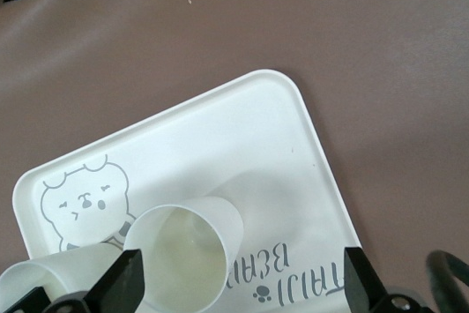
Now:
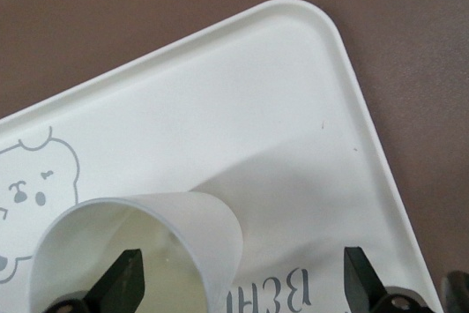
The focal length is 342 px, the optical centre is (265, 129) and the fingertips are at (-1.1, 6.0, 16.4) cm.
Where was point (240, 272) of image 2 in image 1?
[242, 248]
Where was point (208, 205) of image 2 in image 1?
[219, 204]
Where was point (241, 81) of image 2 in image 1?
[237, 122]
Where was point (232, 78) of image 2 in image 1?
[230, 121]
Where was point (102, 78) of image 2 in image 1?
[143, 123]
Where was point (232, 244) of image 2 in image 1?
[237, 230]
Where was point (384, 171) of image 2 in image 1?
[330, 178]
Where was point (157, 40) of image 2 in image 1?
[179, 94]
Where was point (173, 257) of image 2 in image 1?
[196, 239]
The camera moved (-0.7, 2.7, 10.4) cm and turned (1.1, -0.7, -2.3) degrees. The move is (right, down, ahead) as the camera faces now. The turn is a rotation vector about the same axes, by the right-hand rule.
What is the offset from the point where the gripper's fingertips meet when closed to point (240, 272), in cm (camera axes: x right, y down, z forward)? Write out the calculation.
Match in image 1: (242, 248)
Lens distortion: small
With the camera's turn undone = (242, 248) rotated by (-1.1, 0.7, 2.3) degrees = (241, 254)
Shift in y = 254 - 272 = -18 px
Pixels from centre = 254 - 129 = 125 px
Depth = (focal length × move down - pixels from centre × move ahead) / shift = (342 × 2.7 - 125 × 10.4) / (-18) = (923.4 - 1300) / (-18) = -376.6 / (-18) = 20.9 cm
Right of the camera = (x - centre x) × depth / focal length = (240 - 265) × 20.9 / 342 = -1.5 cm
Down from the camera = (y - centre y) × depth / focal length = (272 - 129) × 20.9 / 342 = 8.7 cm
Offset = (right, down, depth) - fingertips = (-1.5, 8.7, 20.9) - (-1.1, 6.0, 16.4) = (-0.4, 2.7, 4.5) cm
Would closing now pinch that exact spot? no
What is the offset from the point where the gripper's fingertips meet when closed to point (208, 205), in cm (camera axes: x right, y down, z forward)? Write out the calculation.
Match in image 1: (219, 204)
Lens distortion: small, but the shift is too small to rely on once the turn is undone
Depth ≈ 18.3 cm
Right of the camera = (x - centre x) × depth / focal length = (208 - 265) × 18.3 / 342 = -3.1 cm
Down from the camera = (y - centre y) × depth / focal length = (205 - 129) × 18.3 / 342 = 4.1 cm
Offset = (right, down, depth) - fingertips = (-3.1, 4.1, 18.3) - (-1.1, 6.0, 16.4) = (-2.0, -1.9, 1.9) cm
Would closing now pinch that exact spot? no
